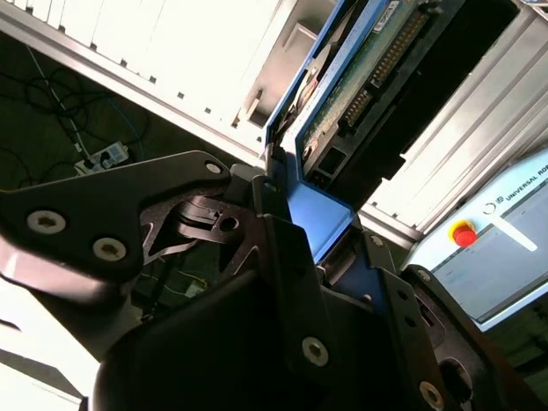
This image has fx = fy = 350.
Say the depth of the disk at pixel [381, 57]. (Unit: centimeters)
11.7 centimeters.
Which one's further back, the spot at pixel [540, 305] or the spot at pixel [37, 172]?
The spot at pixel [540, 305].
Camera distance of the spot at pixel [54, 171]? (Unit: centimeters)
144.0 centimeters.
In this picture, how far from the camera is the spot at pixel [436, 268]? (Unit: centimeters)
54.3 centimeters.
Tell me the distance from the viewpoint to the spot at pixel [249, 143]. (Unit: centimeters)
49.1 centimeters.
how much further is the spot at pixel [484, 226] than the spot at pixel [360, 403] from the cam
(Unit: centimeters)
43.2 centimeters.
